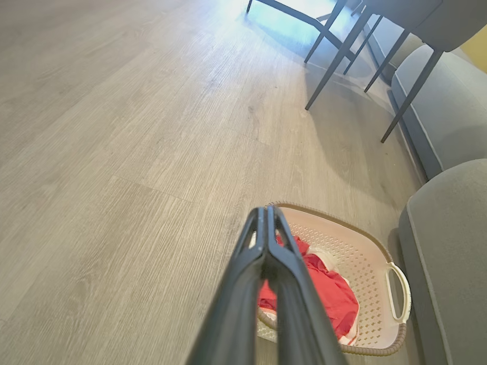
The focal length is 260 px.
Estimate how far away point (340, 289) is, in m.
0.527
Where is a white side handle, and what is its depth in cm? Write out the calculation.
Position in the image: (392, 267)
Opposite edges: (394, 264), (404, 322)
Apparent size = √((404 - 394)² + (322 - 264)²) = 59 px
Physical size ≈ 10.2 cm
Distance from the camera = focal length × physical size / apparent size = 260 × 10.2 / 59 = 44.9 cm
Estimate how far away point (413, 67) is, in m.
1.448
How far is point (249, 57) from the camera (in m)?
1.173
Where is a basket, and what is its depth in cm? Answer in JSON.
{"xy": [357, 250], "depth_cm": 55.7}
